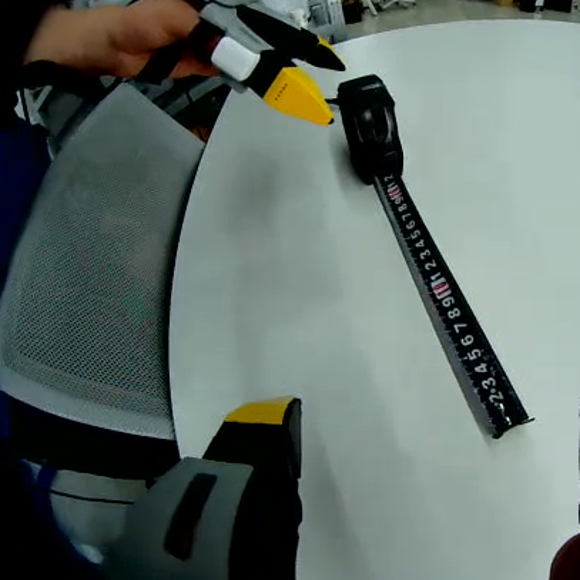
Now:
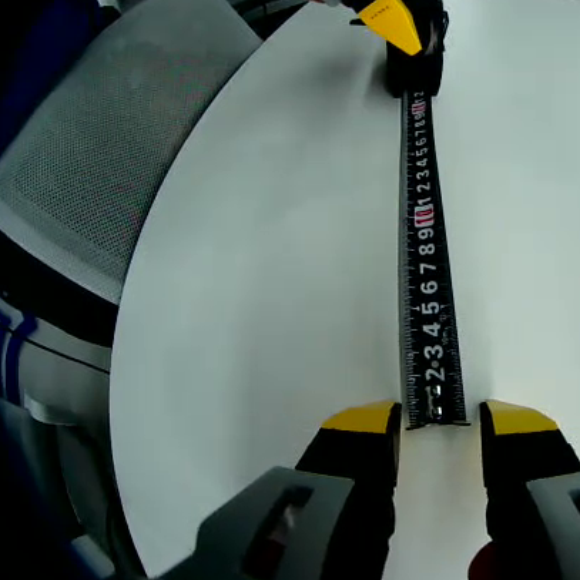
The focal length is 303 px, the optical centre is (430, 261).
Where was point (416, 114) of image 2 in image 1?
[395, 199]
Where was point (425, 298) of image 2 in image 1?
[468, 349]
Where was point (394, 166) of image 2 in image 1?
[394, 251]
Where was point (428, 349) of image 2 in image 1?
[484, 383]
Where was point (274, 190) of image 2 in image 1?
[297, 297]
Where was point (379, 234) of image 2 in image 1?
[408, 310]
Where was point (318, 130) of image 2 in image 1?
[310, 231]
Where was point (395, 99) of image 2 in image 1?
[368, 186]
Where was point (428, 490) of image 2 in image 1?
[519, 477]
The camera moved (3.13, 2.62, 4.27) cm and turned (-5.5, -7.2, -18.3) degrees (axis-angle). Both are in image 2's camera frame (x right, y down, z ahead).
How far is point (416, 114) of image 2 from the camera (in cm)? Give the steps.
Match in image 1: (395, 199)
Lens distortion: too large to triangulate
Depth by eye ≈ 19.5 cm
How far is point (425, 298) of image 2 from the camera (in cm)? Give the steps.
Match in image 1: (468, 349)
Lens distortion: small
Corrected for the turn = (468, 349) rotated by (5.5, 7.2, 18.3) degrees = (480, 333)
Parallax in x = 480 - 425 = 55 px
Pixels from centre = 480 - 430 = 50 px
Depth = (focal length × move right - pixels from centre × move ahead) / parallax = (303 × 3.13 - 50 × 4.27) / 55 = (948.39 - 213.5) / 55 = 734.89 / 55 = 13.4 cm
